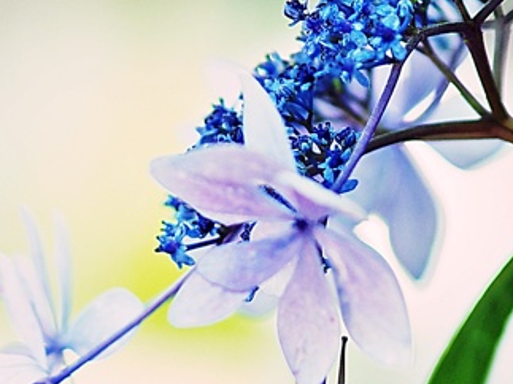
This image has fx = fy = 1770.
- depth to the blue floret cluster at 391,16 (cm): 26.8
- camera range to the hydrangea flower at 285,248 (cm): 24.8
- the point at 286,227 camera depth (cm): 24.8
- the point at 372,326 / the point at 286,227 distance (cm): 1.8
- depth reading for the pale purple petal at 310,318 (cm): 24.8
- measured depth of the point at 297,316 (cm): 24.9
- spatial distance the blue floret cluster at 391,16 to the pale purple petal at 310,318 (cm): 5.2
